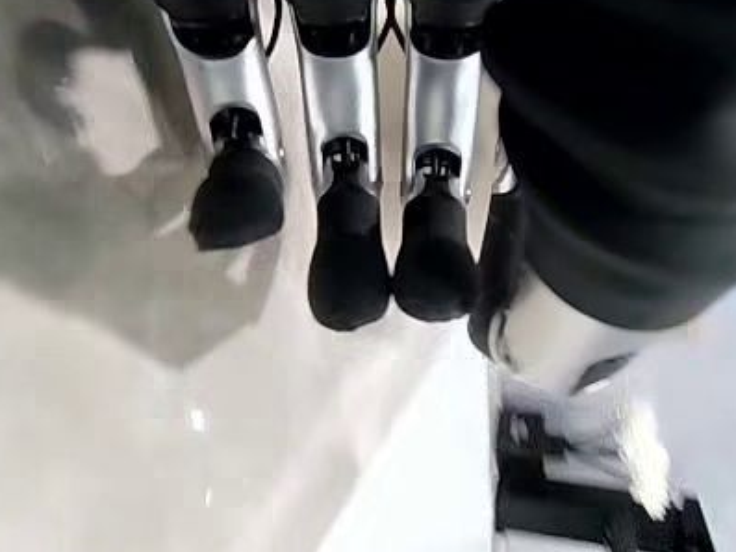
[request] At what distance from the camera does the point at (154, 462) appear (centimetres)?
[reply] ~14.4 cm
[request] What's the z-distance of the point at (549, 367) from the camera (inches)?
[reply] ~4.8 in
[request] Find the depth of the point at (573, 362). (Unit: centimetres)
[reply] ~11.2 cm
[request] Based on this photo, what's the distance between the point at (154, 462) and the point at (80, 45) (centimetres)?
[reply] ~9.4 cm
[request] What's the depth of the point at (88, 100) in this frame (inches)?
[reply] ~4.2 in
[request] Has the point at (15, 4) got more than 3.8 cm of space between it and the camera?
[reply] Yep
